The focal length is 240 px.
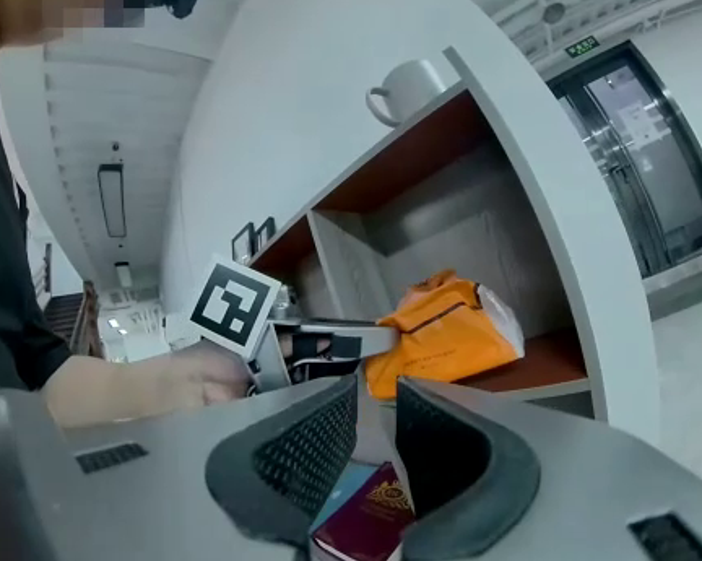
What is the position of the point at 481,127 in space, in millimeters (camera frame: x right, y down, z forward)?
(150, -178, 229)

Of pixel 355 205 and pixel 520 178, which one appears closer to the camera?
pixel 520 178

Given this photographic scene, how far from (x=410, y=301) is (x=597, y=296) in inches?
6.71

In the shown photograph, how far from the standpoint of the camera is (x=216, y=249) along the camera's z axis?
3.544ft

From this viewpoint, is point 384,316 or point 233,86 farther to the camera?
point 233,86

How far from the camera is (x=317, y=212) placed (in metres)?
0.344

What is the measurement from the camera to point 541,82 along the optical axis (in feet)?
0.643

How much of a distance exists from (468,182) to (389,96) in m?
0.155

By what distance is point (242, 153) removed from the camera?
0.791 m

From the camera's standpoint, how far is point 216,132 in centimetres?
101.0

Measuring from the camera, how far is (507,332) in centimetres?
19.5

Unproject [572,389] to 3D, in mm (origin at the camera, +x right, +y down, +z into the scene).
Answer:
(173, 92, 143)

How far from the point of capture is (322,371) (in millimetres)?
227

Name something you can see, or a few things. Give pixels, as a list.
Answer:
- glass door [639,174]
- burgundy booklet [366,521]
- small green sign [585,49]

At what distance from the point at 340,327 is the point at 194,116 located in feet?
6.457

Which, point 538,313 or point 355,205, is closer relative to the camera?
point 538,313

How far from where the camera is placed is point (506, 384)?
0.196 metres

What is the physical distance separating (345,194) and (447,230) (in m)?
0.156
